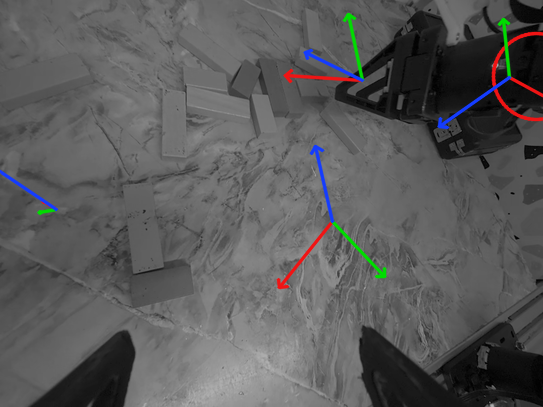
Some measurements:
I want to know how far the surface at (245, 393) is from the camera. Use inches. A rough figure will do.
9 inches, roughly.
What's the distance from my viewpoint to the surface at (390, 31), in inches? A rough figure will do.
Close to 24 inches.
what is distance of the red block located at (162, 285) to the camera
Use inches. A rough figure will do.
I'd say 9 inches.
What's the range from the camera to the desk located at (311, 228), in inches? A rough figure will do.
It's about 13 inches away.
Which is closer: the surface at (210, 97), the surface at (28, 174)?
The surface at (28, 174) is closer to the camera.
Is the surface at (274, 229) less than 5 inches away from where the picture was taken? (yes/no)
No
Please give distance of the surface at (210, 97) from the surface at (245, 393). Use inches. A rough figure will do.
That's roughly 13 inches.
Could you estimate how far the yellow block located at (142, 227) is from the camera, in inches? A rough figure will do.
9 inches from the camera.
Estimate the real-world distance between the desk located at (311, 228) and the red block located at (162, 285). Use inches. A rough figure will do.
Close to 8 inches.
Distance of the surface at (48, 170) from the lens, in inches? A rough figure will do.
8 inches or so.
